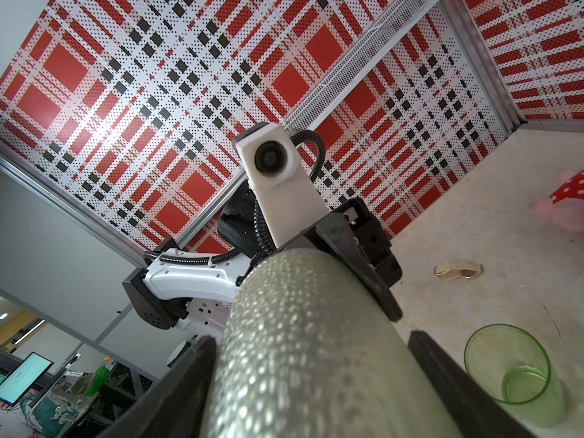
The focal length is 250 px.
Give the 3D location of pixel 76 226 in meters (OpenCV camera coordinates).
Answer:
(-0.606, 0.017, 0.752)

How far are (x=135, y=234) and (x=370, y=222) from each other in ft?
2.481

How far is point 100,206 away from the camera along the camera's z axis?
72.2 cm

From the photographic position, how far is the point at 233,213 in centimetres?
25.2

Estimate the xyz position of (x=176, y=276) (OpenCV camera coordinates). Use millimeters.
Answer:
(-168, 79, 381)

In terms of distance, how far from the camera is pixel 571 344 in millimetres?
289

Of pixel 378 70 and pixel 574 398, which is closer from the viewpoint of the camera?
pixel 574 398

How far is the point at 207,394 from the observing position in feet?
0.255

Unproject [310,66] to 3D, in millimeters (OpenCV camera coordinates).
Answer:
(48, -358, 606)

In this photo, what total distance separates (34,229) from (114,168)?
302 millimetres

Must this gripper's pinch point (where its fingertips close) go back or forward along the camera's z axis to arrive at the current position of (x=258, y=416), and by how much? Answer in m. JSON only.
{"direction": "back", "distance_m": 0.038}

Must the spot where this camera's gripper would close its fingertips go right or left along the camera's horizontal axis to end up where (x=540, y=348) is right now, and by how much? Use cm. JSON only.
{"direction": "right", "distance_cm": 26.3}

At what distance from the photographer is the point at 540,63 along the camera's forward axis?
1.595ft

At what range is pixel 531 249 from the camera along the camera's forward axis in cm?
39.3

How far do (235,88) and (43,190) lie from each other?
550mm

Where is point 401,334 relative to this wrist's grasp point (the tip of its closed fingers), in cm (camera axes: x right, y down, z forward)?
(21.8, 17.1, 39.2)

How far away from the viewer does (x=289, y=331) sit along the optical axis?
0.072 metres

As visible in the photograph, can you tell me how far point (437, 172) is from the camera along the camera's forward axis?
0.704m

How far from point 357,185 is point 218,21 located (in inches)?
20.31

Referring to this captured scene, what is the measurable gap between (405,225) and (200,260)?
62.9 centimetres

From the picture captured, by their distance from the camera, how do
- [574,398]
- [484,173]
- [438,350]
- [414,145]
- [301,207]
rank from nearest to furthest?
[438,350], [301,207], [574,398], [484,173], [414,145]

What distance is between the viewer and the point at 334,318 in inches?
3.02

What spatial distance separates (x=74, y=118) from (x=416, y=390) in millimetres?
856

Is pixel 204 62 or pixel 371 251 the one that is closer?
pixel 371 251

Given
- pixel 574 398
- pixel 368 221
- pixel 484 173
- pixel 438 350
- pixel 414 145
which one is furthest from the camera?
pixel 414 145

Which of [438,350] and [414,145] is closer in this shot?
[438,350]

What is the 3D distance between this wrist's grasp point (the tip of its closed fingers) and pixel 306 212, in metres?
0.099
